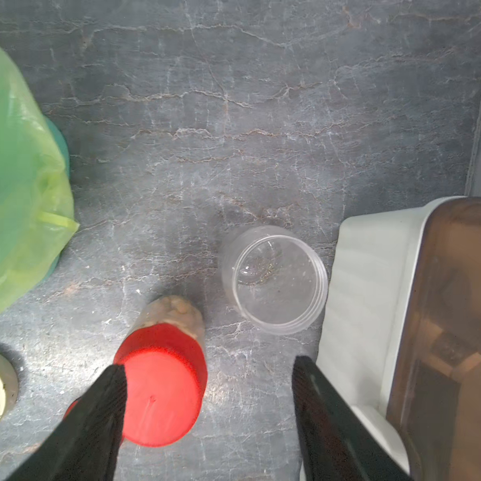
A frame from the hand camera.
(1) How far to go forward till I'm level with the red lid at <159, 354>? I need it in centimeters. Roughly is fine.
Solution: Approximately 6 centimeters.
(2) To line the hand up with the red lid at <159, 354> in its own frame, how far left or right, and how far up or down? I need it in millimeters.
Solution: 30 millimeters to the left, then 59 millimeters down.
